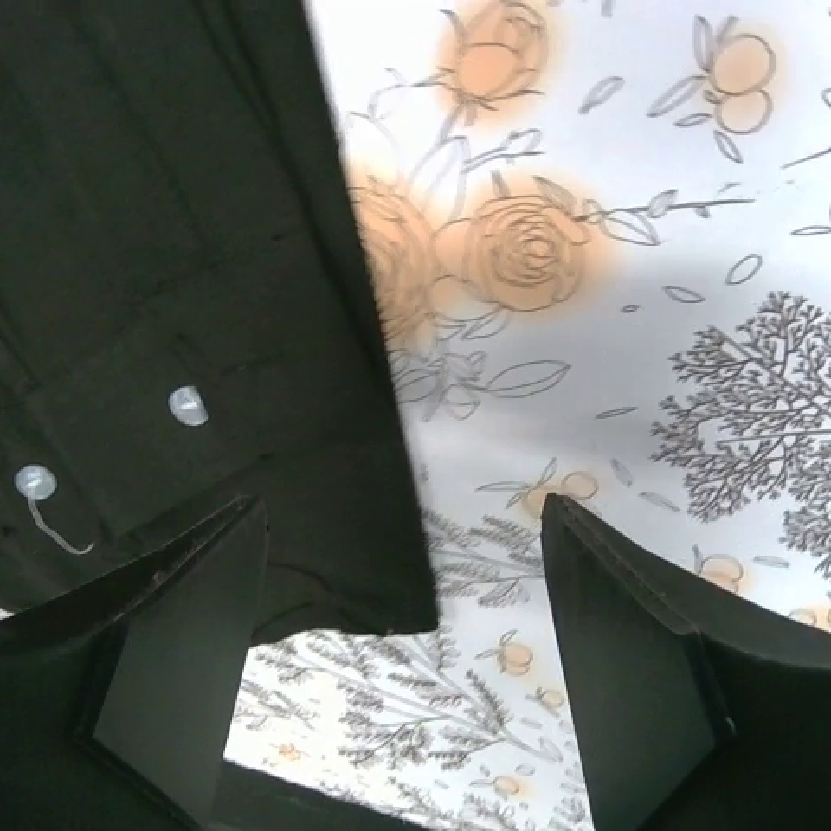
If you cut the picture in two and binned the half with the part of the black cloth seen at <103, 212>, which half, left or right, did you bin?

left

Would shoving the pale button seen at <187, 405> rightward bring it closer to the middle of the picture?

yes

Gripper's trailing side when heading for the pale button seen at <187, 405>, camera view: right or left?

right

